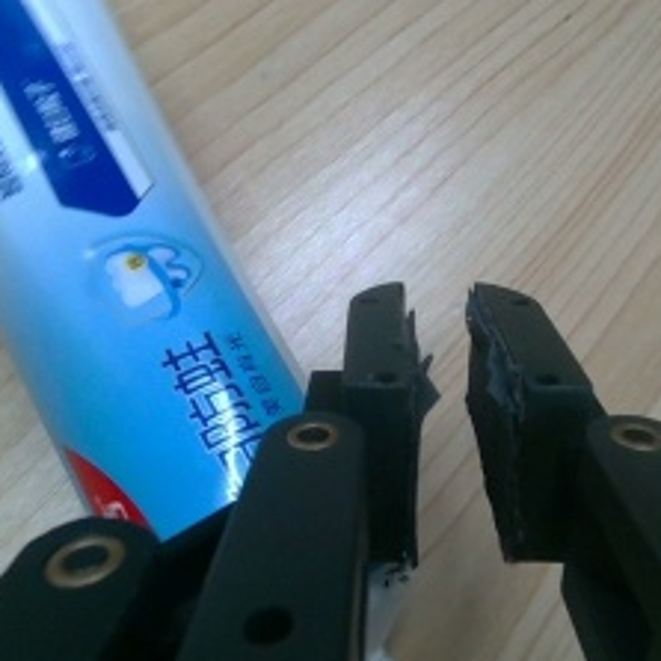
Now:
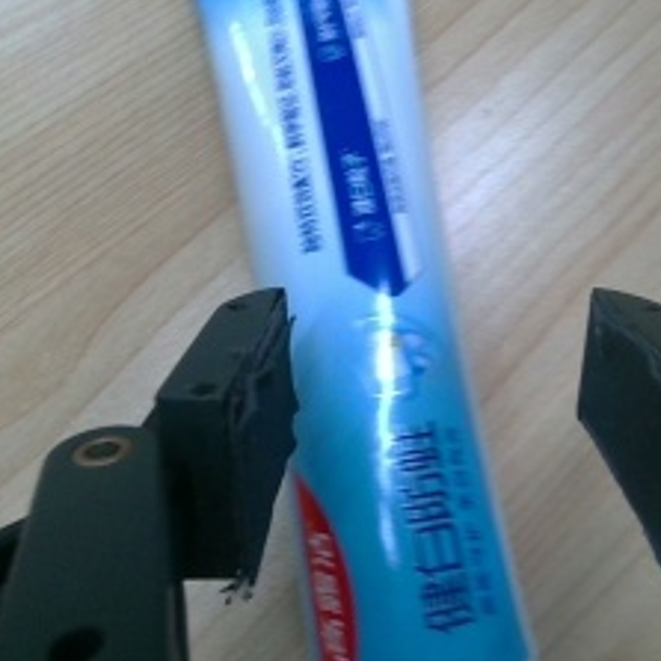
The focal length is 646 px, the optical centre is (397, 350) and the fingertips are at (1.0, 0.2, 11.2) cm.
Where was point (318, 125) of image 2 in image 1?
out of view
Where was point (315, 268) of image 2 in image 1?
[22, 209]
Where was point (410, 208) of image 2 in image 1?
[123, 126]
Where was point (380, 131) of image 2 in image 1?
[65, 55]
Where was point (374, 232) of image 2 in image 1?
[84, 155]
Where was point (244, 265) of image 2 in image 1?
out of view
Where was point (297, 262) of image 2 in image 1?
out of view
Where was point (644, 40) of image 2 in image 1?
[436, 11]
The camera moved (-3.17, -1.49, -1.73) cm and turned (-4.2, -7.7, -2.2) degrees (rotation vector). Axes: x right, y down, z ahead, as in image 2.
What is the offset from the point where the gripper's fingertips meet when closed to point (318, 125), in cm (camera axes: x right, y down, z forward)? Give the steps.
Match in image 1: out of view, so can't triangulate
Depth ≈ 12.7 cm
Right of the camera = (x - centre x) × depth / focal length = (318 - 397) × 12.7 / 646 = -1.6 cm
Down from the camera = (y - centre y) × depth / focal length = (125 - 350) × 12.7 / 646 = -4.4 cm
Offset = (right, down, depth) - fingertips = (-1.6, -4.4, 12.7) - (1.0, 0.2, 11.2) = (-2.6, -4.6, 1.5) cm
Between the fingers? no
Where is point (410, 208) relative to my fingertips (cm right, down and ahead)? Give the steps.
Match in image 1: (123, 126)
Lens distortion: small
Without the rotation = (123, 126) rotated by (4.2, 7.7, 2.2) degrees = (224, 74)
Shift in x = 224 - 410 = -186 px
Pixels from centre = 224 - 397 = -173 px
Depth = (focal length × move right - pixels from centre × move ahead) / shift = (646 × (-3.17) - (-173) × (-1.73)) / (-186) = (-2047.82 - 299.29) / (-186) = -2347.11 / (-186) = 12.6 cm
Right of the camera = (x - centre x) × depth / focal length = (410 - 397) × 12.6 / 646 = 0.3 cm
Down from the camera = (y - centre y) × depth / focal length = (208 - 350) × 12.6 / 646 = -2.8 cm
Offset = (right, down, depth) - fingertips = (0.3, -2.8, 12.6) - (1.0, 0.2, 11.2) = (-0.7, -3.0, 1.4) cm
Between the fingers? no
